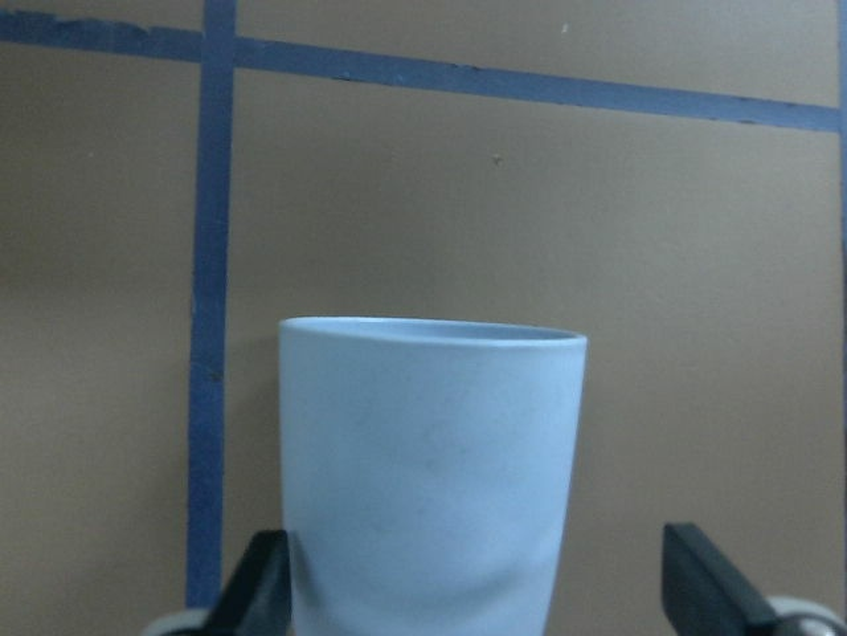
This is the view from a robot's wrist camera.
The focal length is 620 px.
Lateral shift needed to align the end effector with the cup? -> 0.4 inches left
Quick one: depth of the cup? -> 5.5 inches
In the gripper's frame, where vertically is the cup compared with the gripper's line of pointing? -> 1.4 inches up
